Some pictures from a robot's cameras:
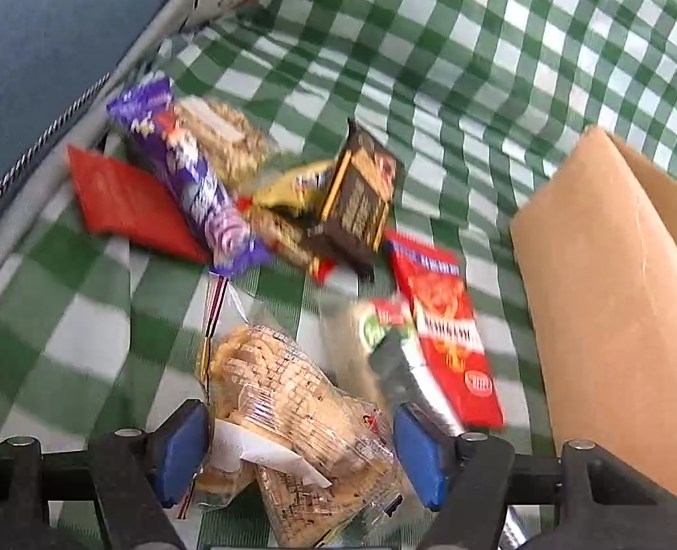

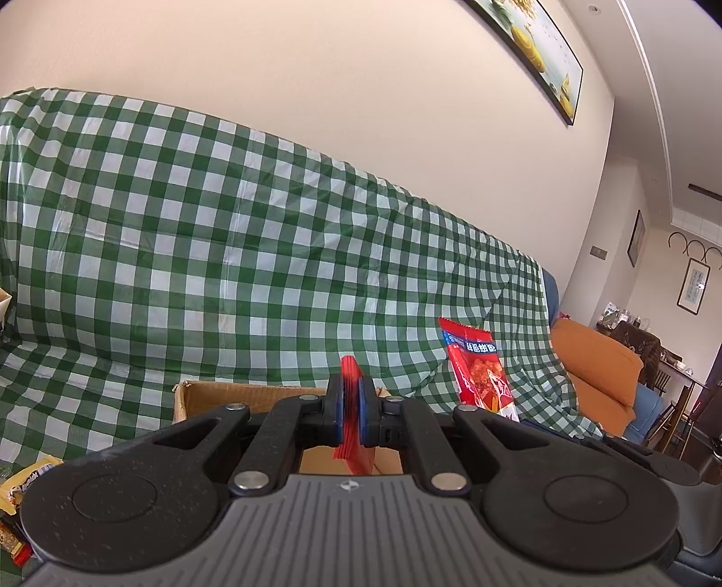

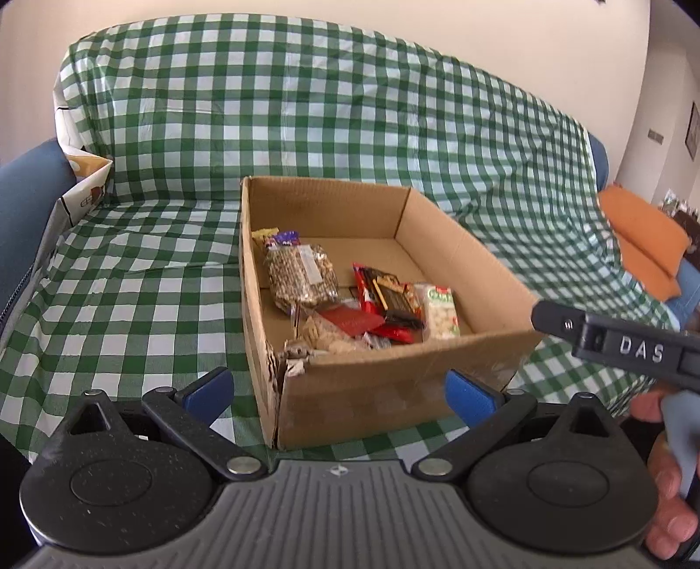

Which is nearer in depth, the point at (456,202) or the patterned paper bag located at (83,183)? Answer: The patterned paper bag located at (83,183).
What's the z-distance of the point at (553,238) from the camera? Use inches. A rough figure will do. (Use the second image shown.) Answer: 58 inches.
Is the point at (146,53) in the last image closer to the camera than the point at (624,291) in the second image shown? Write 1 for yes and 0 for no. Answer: 1
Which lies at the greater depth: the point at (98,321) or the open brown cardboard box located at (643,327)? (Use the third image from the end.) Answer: The open brown cardboard box located at (643,327).
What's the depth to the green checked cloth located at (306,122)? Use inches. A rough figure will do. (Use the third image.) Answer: 25 inches.
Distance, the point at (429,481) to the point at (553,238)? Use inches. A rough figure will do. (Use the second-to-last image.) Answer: 70 inches.
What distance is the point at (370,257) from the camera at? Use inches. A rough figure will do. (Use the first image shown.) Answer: 12 inches.
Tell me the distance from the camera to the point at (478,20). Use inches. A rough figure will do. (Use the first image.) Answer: 20 inches.
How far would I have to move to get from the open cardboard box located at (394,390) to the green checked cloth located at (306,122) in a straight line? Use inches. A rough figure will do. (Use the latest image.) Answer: 24 inches.
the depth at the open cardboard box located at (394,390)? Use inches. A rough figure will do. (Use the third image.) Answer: 10 inches.
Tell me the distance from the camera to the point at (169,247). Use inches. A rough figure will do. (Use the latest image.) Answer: 19 inches.
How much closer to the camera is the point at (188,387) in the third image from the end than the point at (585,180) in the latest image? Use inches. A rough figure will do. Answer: 30 inches.
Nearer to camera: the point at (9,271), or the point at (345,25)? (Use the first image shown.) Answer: The point at (9,271).
